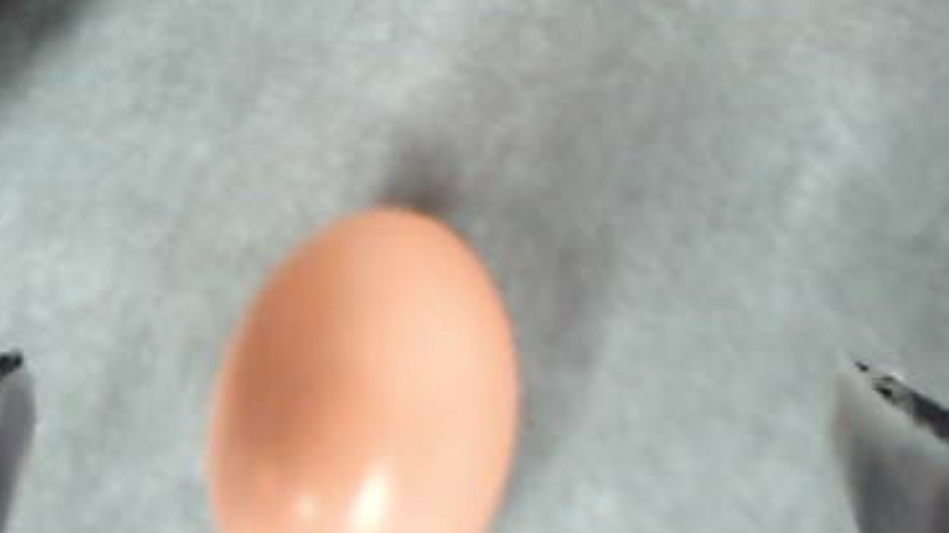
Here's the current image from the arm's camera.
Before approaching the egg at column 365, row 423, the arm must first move 0.012 meters to the left and 0.013 meters down.
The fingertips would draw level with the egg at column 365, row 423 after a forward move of 0.013 meters.
